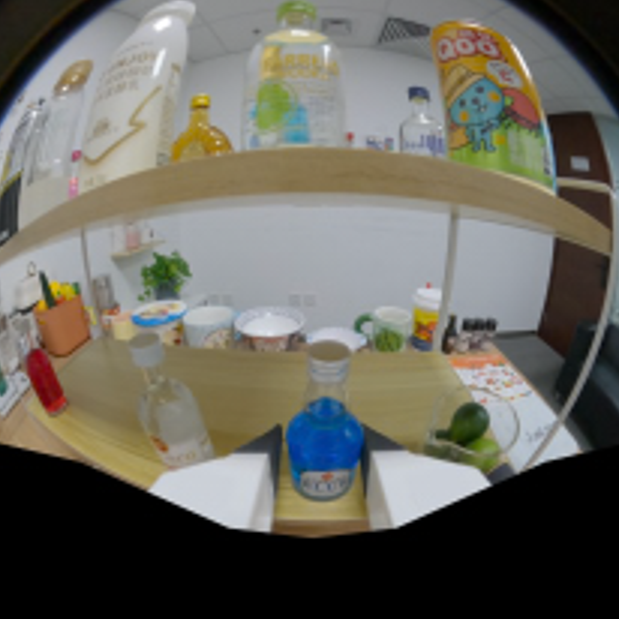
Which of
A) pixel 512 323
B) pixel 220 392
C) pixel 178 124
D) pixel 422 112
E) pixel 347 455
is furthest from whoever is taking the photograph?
pixel 512 323

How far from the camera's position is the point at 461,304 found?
200.6cm

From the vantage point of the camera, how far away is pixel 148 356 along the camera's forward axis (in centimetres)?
10.9

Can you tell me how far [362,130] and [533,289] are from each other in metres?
2.232

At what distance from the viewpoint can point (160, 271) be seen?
4.050ft

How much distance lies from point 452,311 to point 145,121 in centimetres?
235.0

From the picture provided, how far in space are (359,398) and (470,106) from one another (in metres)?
0.225

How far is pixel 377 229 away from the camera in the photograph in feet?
5.954

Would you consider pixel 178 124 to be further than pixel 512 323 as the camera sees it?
No

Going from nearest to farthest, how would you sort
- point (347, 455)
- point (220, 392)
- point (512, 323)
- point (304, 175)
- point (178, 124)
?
point (304, 175), point (347, 455), point (220, 392), point (178, 124), point (512, 323)

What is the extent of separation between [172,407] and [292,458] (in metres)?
0.068

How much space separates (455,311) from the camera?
2.029 metres

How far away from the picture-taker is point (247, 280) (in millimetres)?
1991

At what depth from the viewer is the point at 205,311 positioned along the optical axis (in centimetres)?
57.9

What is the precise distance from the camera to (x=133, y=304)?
134.9cm

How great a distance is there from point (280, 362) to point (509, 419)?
224 mm

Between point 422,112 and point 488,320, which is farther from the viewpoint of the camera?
point 488,320

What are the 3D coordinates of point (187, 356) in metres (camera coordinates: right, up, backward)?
(-0.142, -0.055, -0.281)

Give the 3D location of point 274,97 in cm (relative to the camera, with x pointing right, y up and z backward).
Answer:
(-1.1, 6.6, -6.1)

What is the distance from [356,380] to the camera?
0.810ft

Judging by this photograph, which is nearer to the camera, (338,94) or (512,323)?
(338,94)

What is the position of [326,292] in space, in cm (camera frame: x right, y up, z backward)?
(12.6, 12.6, -200.7)

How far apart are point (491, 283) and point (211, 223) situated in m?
2.407
